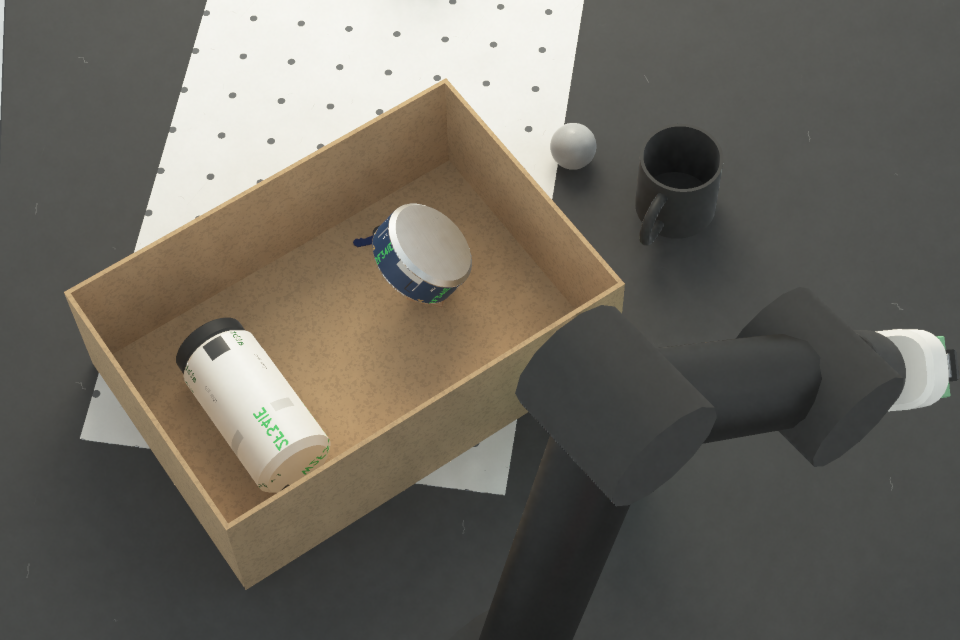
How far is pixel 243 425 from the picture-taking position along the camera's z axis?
1.517m

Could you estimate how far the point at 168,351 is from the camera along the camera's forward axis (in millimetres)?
1626

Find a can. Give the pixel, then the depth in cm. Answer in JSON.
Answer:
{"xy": [421, 253], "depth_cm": 156.4}

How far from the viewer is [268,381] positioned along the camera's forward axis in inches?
60.43

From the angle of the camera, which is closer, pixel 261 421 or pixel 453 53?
pixel 261 421

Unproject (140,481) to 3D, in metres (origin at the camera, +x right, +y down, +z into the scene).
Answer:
(-0.287, 0.137, 1.567)

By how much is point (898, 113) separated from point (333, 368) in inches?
23.19

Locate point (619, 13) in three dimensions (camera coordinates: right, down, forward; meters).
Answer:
(0.137, -0.300, 1.815)

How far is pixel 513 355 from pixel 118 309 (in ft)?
1.146

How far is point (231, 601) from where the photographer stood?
1511mm

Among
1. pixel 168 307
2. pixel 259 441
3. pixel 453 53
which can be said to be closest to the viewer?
pixel 259 441

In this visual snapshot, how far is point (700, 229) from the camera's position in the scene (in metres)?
1.681

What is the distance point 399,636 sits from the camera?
1.494 meters

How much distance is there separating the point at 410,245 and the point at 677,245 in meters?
0.265

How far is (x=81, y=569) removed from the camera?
60.15 inches

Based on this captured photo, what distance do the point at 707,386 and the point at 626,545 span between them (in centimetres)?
48.1

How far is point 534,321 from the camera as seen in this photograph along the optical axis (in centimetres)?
163.6

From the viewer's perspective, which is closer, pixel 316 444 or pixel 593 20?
pixel 316 444

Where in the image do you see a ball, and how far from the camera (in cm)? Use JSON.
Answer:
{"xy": [573, 146], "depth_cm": 168.7}
